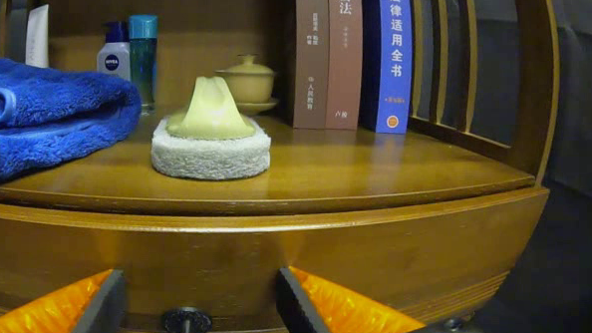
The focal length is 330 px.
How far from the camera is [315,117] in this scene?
0.342m

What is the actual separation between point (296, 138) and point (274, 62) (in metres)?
0.223

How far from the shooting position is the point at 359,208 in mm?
166

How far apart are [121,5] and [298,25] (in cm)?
27.9

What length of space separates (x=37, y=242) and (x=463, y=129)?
354 mm

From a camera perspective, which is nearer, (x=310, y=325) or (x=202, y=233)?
(x=310, y=325)

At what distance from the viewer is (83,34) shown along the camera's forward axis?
36.4 centimetres

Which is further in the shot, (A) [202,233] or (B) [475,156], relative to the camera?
(B) [475,156]

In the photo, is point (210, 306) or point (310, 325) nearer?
point (310, 325)

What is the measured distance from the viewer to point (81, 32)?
1.188 feet

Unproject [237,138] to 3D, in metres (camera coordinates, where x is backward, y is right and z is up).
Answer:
(-0.183, -0.033, 0.018)

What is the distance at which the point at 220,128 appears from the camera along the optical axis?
0.177 meters

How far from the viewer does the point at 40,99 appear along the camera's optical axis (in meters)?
0.149

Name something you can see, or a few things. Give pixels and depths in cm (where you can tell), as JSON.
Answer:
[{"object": "small dark round drawer knob", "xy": [184, 324]}, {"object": "white bottle", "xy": [113, 55], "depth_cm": 34.6}, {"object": "wooden counter", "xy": [406, 178], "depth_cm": 20.0}, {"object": "folded blue terry towel", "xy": [12, 115], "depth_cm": 13.1}, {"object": "white tube", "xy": [37, 37], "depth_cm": 28.2}]

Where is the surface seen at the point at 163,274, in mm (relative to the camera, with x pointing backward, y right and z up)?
(-123, -53, -54)

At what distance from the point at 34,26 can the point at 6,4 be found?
5.7cm

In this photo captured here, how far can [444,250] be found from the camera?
0.547 ft

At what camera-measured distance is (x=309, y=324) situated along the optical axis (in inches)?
3.96
